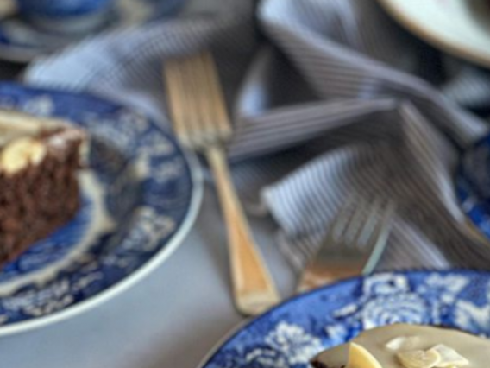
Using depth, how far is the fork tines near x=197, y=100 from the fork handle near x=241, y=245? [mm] 112
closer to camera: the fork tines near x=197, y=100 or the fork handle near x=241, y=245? fork handle
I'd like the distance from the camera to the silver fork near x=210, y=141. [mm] 616
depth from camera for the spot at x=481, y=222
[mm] 546
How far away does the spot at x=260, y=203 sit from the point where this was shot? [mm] 589
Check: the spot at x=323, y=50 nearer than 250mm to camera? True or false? false
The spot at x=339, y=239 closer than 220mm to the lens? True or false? false
